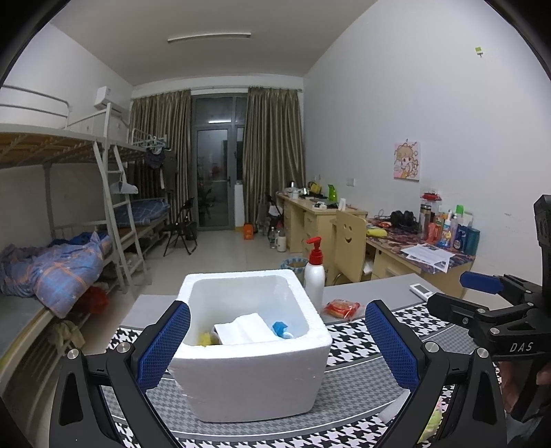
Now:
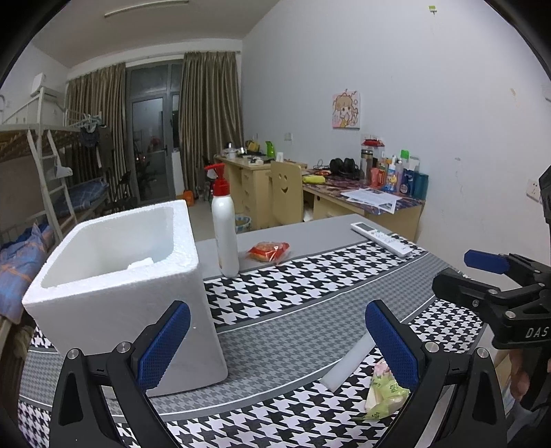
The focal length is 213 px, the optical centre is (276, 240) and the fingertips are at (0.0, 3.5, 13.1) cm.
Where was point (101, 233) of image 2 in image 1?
[215, 288]
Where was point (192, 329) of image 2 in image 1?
[312, 377]
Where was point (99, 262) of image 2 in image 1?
[208, 312]
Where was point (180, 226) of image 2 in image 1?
[303, 303]
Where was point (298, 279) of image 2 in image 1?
[366, 335]
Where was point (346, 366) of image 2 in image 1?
[397, 406]
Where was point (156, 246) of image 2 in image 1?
[262, 305]
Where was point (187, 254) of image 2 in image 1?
[321, 331]
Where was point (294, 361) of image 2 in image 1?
[360, 400]
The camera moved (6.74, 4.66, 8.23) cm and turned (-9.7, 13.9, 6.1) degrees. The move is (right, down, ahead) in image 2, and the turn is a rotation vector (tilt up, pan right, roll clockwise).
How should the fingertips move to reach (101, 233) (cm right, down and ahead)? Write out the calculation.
Match in image 1: (215, 288)
Lens distortion: too large to triangulate
Estimated depth ≈ 21.2 cm
Right of the camera ≈ -23.4 cm
Down from the camera ≈ -1.0 cm
Offset = (right, down, depth) - fingertips = (-23.4, -1.0, 21.2) - (0.0, 3.5, 13.1) = (-23.4, -4.5, 8.1) cm
Would closing now pinch that exact spot? no
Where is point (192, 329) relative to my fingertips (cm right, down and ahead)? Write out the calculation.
Match in image 1: (312, 377)
Lens distortion: too large to triangulate
Estimated depth ≈ 14.6 cm
Right of the camera ≈ -6.6 cm
Down from the camera ≈ 6.9 cm
Offset = (right, down, depth) - fingertips = (-6.6, 6.9, 14.6) - (0.0, 3.5, 13.1) = (-6.6, 3.4, 1.5) cm
Would closing now pinch that exact spot? no
